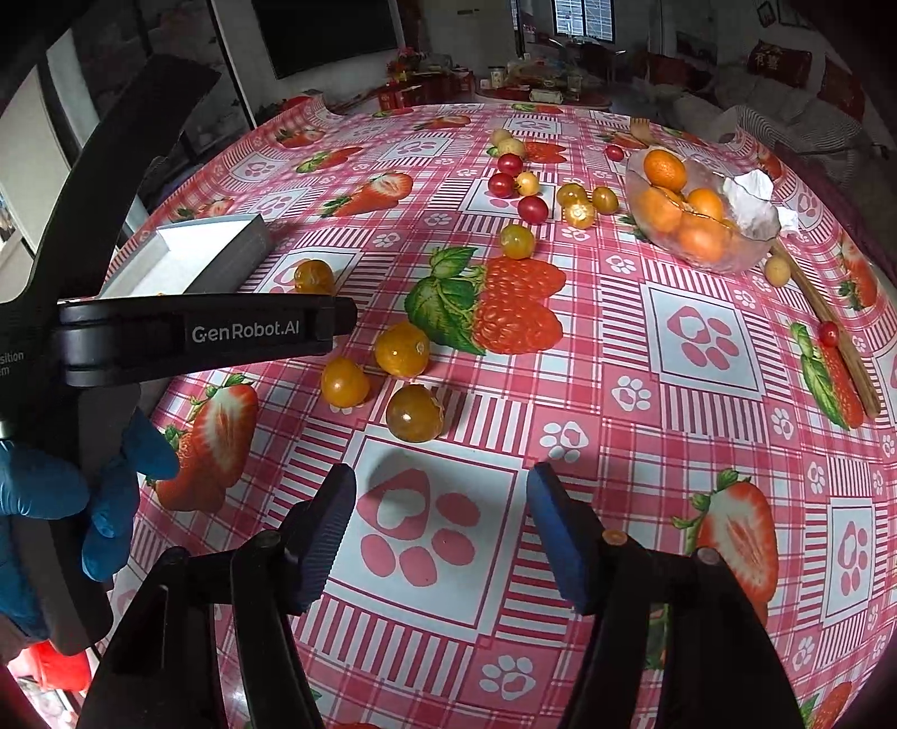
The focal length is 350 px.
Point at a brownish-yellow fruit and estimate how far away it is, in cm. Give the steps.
Location: (414, 414)
Opposite edges: (397, 391), (430, 440)
Span in the image = sqrt((430 - 397)**2 + (440 - 391)**2) = 59 px
True span ~ 2.2 cm
Distance = focal length * true span / span in the image = 350 * 2.2 / 59 = 13.1 cm
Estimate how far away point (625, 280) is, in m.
0.17
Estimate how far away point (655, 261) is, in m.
0.18
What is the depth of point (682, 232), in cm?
15.3
